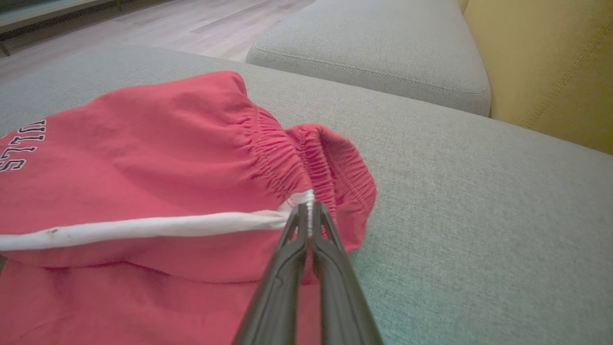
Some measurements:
> whats closer to the camera point (x=342, y=104) or point (x=293, y=61)
Return JSON.
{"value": "point (x=342, y=104)"}
> Give the depth of the gathered waistband seen at (x=307, y=157) relative to the camera. (in centimeters) Return JSON.
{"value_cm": 12.3}
> For this image, determine the depth of point (x=179, y=278). (in centimeters) Return JSON.
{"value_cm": 13.1}
